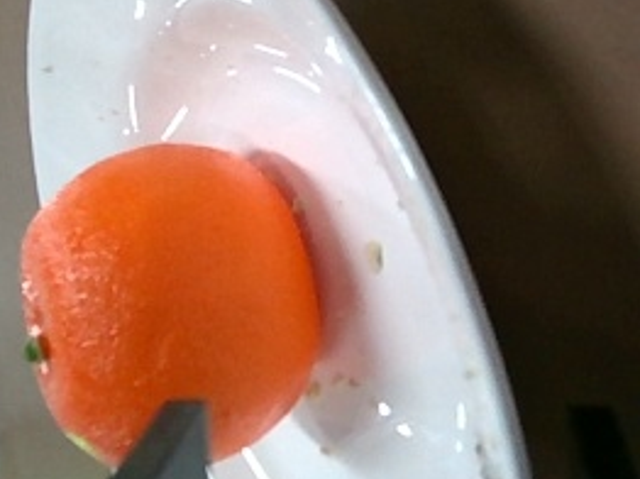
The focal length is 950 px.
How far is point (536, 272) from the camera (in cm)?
16.4
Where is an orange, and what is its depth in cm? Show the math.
Position in the image: (167, 267)
Edges: (26, 309), (313, 295)
Apparent size = √((313 − 26)² + (309 − 295)²) = 287 px
Physical size ≈ 6.0 cm
Depth = focal length × physical size ÷ apparent size = 950 × 6.0 ÷ 287 = 19.9 cm
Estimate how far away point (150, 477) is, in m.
0.13
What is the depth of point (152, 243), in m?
0.19
